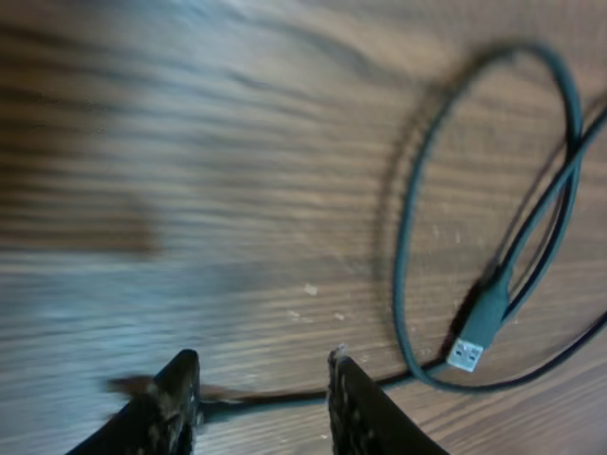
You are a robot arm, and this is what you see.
**Find the depth of the point at <232, 37>.
(a) 9.6cm
(b) 5.5cm
(c) 3.1cm**
(a) 9.6cm

**Find the depth of the point at <114, 42>.
(a) 8.5cm
(b) 12.7cm
(c) 5.7cm**
(a) 8.5cm

**Find the depth of the point at <209, 73>.
(a) 18.8cm
(b) 36.7cm
(c) 9.7cm**
(c) 9.7cm

